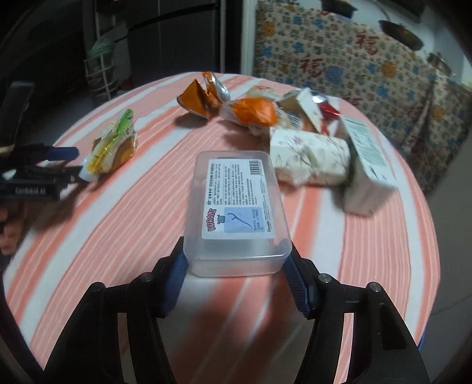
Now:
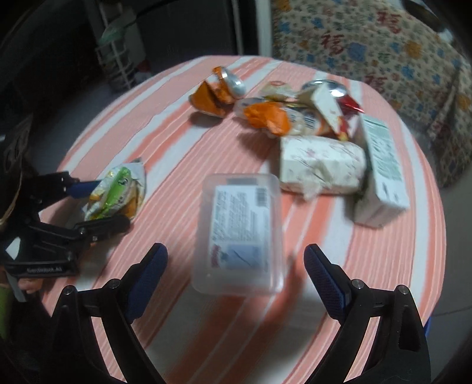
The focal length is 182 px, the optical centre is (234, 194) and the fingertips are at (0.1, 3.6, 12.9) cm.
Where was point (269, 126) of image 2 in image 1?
[257, 116]
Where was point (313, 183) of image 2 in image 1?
[301, 168]
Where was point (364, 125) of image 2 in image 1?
[345, 123]
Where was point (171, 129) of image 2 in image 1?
[155, 129]
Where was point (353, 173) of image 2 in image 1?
[339, 161]
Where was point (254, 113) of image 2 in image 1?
[243, 106]
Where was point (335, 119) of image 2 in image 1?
[317, 120]
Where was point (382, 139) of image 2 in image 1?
[363, 134]
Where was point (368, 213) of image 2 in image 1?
[358, 198]
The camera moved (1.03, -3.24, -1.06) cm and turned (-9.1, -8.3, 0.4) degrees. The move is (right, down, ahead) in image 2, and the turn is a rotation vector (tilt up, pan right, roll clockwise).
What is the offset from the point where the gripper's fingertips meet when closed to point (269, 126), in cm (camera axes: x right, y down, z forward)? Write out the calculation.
Same point in image 1: (257, 116)
Lens distortion: small
Without the rotation = (257, 116) rotated by (9.1, 8.3, -0.4) degrees = (287, 75)
Shift in y = 75 - 126 = -51 px
Pixels from centre = 75 - 194 = -119 px
Depth = (focal length · move down - pixels from centre · move ahead) / shift = (182 · (-3.24) - (-119) · (-1.06)) / (-51) = (-589.68 - 126.14) / (-51) = -715.82 / (-51) = 14.0 cm
Right of the camera ≈ 2.9 cm
Down from the camera ≈ -5.6 cm
Offset = (right, down, depth) - fingertips = (2.9, -5.6, 14.0) - (0.1, 3.6, 12.9) = (2.8, -9.2, 1.1) cm
If I closed now, would that point be between the fingertips? no
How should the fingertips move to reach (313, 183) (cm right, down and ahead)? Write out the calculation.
Same point in image 1: (301, 168)
Lens distortion: small
Without the rotation = (301, 168) rotated by (9.1, 8.3, -0.4) degrees = (336, 134)
Shift in y = 134 - 183 = -49 px
Pixels from centre = 134 - 194 = -60 px
Depth = (focal length · move down - pixels from centre · move ahead) / shift = (182 · (-3.24) - (-60) · (-1.06)) / (-49) = (-589.68 - 63.6) / (-49) = -653.28 / (-49) = 13.3 cm
Right of the camera ≈ 6.2 cm
Down from the camera ≈ -0.9 cm
Offset = (right, down, depth) - fingertips = (6.2, -0.9, 13.3) - (0.1, 3.6, 12.9) = (6.1, -4.5, 0.4) cm
If I closed now, would that point be between the fingertips? no
